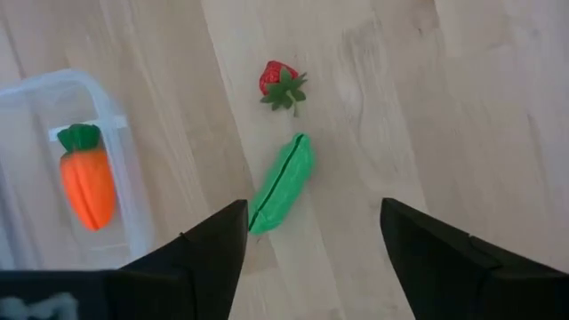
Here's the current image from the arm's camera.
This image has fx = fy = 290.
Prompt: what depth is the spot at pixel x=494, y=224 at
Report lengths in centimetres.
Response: 24.8 centimetres

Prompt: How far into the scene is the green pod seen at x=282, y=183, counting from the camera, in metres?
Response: 0.236 metres

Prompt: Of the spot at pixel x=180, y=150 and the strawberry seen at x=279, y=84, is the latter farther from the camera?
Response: no

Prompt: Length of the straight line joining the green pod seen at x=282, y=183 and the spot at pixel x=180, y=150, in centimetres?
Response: 10.9 centimetres

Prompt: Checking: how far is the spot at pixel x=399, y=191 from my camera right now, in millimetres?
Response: 256 millimetres

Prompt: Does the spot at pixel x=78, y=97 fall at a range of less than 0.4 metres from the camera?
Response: yes

